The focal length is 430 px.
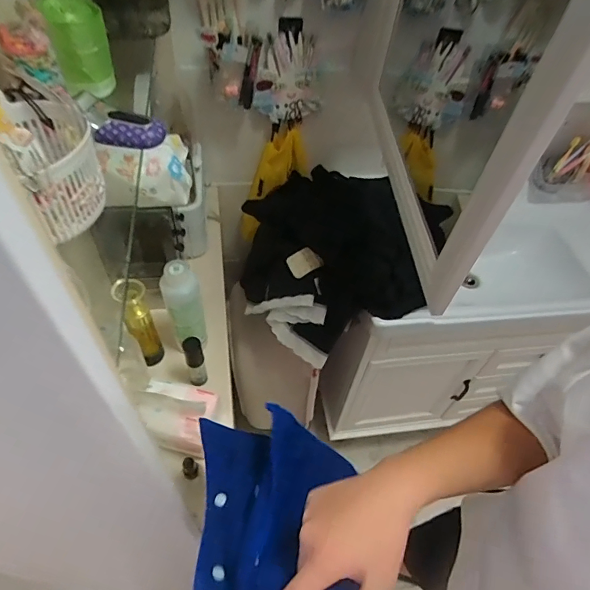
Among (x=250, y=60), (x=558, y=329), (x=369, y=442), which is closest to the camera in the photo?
(x=250, y=60)

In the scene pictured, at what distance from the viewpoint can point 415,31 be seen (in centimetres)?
86.1

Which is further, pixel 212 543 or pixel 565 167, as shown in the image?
pixel 565 167

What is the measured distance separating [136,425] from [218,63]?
0.66m

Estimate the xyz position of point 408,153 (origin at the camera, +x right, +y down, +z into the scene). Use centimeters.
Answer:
(27.3, -33.9, 102.0)

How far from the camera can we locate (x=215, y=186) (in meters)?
1.12

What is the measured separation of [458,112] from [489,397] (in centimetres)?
81.0

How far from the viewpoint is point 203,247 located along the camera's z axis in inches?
37.28

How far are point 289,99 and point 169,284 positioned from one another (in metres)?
0.51

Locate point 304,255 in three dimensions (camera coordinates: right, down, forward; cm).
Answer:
(1.9, -8.1, 86.2)

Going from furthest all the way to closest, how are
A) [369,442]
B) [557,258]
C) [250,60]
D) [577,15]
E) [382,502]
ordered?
[369,442] → [557,258] → [250,60] → [382,502] → [577,15]

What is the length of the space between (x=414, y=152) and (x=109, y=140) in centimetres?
75.0

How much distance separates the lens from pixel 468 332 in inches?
38.37

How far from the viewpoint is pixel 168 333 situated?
2.647ft

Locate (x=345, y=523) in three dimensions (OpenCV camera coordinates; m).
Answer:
(0.043, 0.194, 0.360)

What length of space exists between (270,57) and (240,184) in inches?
13.33

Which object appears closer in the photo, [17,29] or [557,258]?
[17,29]

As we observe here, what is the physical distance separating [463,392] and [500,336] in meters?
0.27

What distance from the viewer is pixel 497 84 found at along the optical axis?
84.8 centimetres

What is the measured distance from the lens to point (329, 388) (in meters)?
1.14

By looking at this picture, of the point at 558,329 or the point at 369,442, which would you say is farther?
the point at 369,442

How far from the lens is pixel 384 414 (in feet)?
4.33

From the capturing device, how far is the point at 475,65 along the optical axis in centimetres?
89.1
